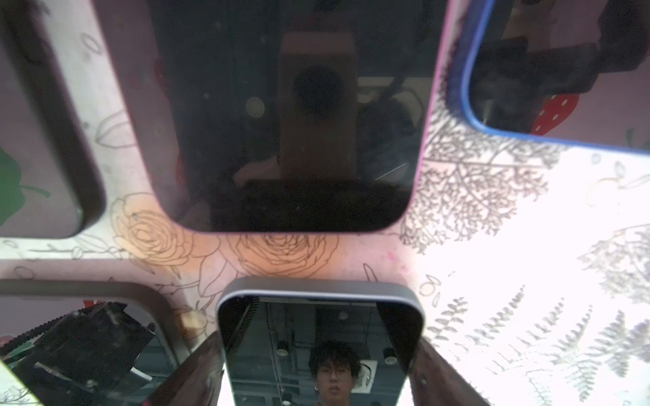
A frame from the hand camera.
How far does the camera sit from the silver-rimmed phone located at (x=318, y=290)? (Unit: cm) about 8 cm
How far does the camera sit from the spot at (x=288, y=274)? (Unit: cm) about 8 cm
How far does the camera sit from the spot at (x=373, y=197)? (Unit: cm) about 6 cm
